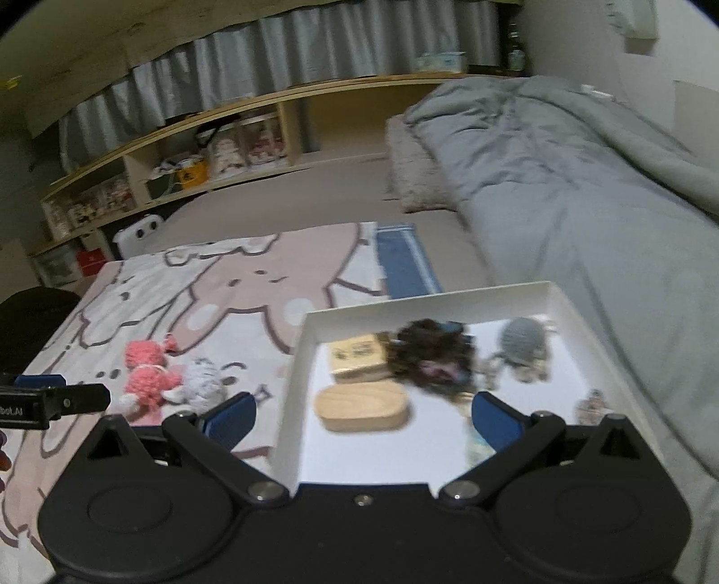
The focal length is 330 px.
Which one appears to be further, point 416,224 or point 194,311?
point 416,224

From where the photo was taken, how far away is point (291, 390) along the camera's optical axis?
320 millimetres

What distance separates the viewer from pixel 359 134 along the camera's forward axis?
1240 mm

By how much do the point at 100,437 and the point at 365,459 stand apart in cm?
25.5

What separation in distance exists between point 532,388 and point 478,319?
0.119 metres

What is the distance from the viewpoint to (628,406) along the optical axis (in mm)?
222

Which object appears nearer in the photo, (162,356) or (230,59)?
(162,356)

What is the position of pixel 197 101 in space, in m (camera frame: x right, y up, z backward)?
(-0.770, 0.962, -1.159)

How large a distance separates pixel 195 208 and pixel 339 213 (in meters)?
0.558

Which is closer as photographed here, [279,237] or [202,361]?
[202,361]

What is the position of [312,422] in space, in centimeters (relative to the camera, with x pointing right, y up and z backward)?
(-5.6, -11.2, -32.8)

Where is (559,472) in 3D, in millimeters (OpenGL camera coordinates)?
(40, -33, -55)

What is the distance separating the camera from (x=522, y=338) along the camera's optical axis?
1.044 feet

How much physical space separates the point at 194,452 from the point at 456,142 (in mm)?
747

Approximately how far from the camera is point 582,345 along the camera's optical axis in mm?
310

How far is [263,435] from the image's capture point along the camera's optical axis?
1.066ft

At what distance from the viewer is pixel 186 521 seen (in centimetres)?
4.2

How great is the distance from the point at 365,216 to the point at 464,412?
0.579m

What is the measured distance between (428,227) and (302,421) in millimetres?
517

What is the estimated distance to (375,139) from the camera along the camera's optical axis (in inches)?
49.14

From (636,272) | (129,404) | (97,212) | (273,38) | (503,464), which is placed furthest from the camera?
(97,212)

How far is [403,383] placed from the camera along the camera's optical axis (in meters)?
0.350

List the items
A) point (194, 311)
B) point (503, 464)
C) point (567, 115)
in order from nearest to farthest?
1. point (503, 464)
2. point (194, 311)
3. point (567, 115)
